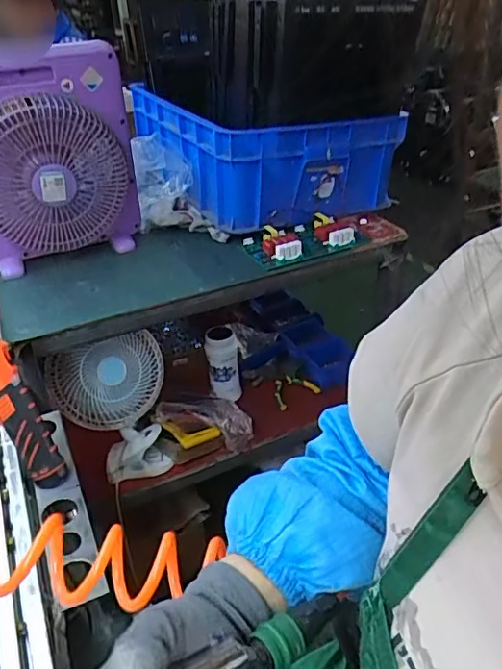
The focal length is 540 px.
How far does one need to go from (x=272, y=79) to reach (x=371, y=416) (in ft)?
2.528

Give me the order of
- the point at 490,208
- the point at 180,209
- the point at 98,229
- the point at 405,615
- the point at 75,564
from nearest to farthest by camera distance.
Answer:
the point at 405,615 → the point at 75,564 → the point at 98,229 → the point at 180,209 → the point at 490,208

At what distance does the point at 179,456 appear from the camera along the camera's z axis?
1086mm

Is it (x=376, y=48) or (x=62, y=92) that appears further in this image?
(x=376, y=48)

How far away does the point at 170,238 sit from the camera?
106.6 cm

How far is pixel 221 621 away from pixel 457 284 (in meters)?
0.225

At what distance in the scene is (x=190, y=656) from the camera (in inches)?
11.06

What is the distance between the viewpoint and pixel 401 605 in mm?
257

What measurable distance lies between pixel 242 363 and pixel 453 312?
107.0 cm

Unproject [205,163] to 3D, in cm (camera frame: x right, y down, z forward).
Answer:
(-9.2, -34.2, 107.5)

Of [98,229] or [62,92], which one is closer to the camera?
[62,92]

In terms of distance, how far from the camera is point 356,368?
0.387 metres

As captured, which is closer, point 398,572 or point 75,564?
point 398,572

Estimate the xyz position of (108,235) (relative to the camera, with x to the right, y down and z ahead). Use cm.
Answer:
(-26.9, -18.6, 100.9)

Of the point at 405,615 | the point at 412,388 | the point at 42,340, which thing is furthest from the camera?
the point at 42,340

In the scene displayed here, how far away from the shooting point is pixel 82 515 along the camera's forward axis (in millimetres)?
606

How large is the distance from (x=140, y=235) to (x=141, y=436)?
407mm

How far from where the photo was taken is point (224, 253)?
3.323 feet

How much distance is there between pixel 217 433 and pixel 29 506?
54.6 centimetres

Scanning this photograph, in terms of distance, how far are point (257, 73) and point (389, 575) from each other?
915mm

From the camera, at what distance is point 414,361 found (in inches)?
11.11

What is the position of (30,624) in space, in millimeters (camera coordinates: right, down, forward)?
(-198, 261, 482)

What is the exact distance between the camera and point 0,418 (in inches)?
24.30
